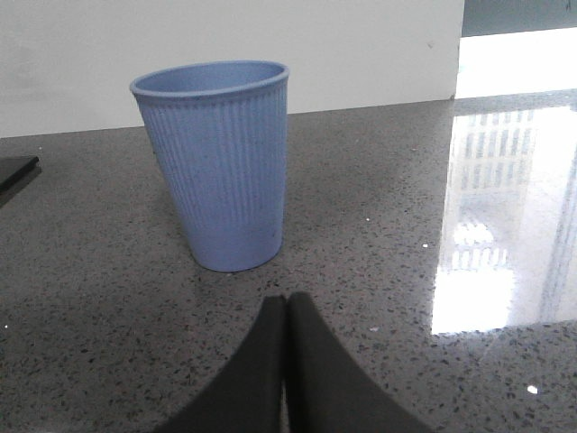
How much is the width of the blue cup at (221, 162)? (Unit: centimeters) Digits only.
6.8
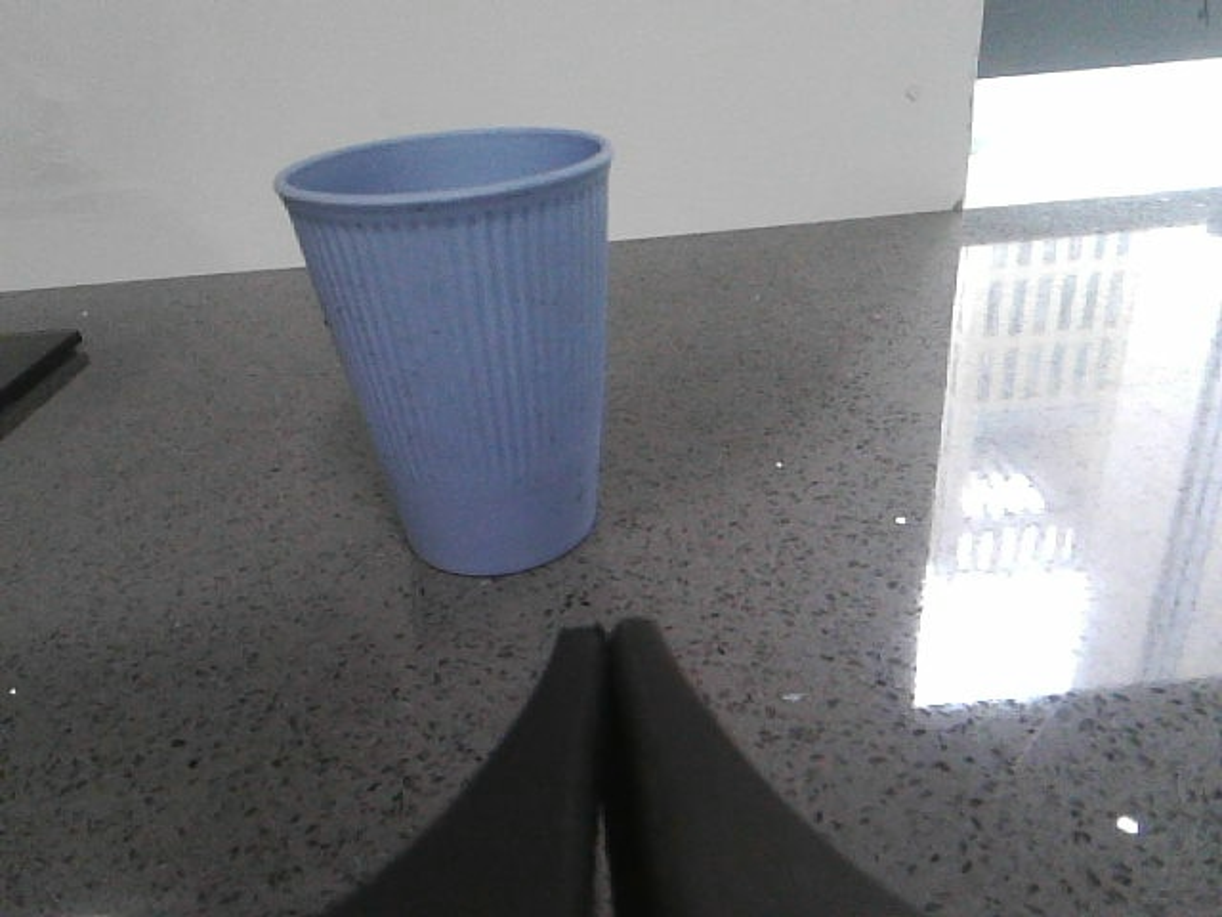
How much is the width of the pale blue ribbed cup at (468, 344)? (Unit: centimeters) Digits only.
6.8
